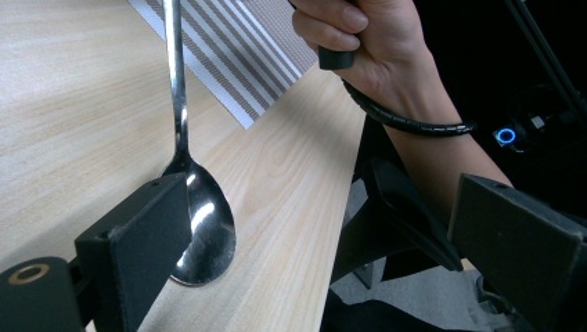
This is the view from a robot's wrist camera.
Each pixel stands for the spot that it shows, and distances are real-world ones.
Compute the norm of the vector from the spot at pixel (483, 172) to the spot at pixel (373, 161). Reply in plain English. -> A straight line from the spot at pixel (483, 172) to the spot at pixel (373, 161) would be 129 mm long.
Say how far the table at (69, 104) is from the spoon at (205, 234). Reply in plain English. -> The real-world distance between the table at (69, 104) and the spoon at (205, 234) is approximately 76 mm.
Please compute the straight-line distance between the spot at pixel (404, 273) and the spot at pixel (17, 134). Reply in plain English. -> Taking depth into account, the spot at pixel (404, 273) and the spot at pixel (17, 134) are 1326 mm apart.
